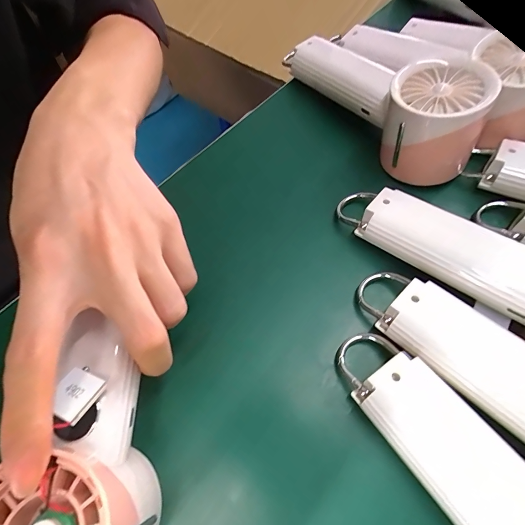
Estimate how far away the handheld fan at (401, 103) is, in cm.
25.7
